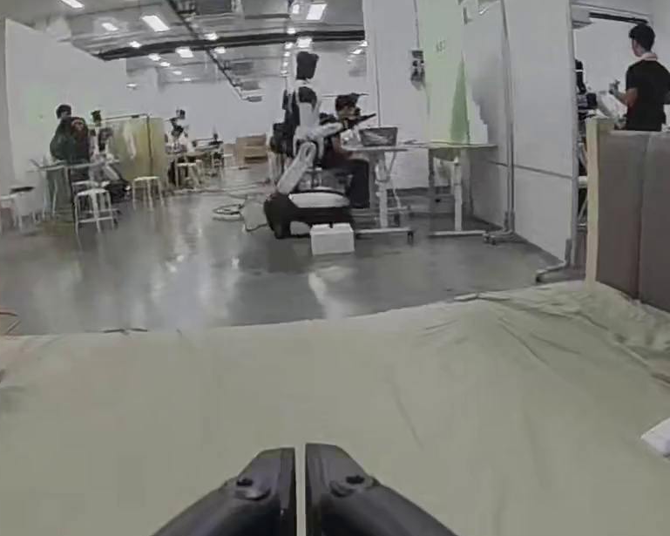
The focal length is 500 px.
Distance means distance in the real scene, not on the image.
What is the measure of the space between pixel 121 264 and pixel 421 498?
353.0 cm

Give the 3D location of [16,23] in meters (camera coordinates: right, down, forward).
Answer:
(-4.466, -3.395, 5.439)

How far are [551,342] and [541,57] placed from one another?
242.2cm

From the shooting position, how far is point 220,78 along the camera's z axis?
662.5 centimetres

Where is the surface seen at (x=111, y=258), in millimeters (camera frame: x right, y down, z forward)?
(-1805, -62, 3748)

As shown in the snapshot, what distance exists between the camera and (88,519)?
0.441 meters

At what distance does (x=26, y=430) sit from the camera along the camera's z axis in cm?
59.5

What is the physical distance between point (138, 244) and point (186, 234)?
1.533ft

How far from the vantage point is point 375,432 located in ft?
1.989

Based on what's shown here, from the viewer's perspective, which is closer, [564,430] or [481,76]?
[564,430]

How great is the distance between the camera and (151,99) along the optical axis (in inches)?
252.73

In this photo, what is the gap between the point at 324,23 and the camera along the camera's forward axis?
22.216 feet

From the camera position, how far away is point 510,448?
0.547 m

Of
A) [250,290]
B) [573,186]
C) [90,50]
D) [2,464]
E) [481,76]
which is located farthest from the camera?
[90,50]

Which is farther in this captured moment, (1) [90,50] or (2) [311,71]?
(1) [90,50]

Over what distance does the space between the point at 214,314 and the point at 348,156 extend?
2.390 metres

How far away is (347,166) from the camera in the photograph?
14.782ft

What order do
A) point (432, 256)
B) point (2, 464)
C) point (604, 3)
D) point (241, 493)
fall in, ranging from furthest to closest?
point (604, 3)
point (432, 256)
point (2, 464)
point (241, 493)

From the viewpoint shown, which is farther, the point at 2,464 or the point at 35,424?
the point at 35,424

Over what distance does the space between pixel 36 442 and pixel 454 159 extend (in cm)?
378.5

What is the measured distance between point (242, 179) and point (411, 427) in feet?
20.560

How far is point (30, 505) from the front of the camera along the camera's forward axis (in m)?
0.449

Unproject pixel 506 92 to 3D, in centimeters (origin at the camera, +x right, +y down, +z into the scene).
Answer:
(122.7, -122.0, 323.0)
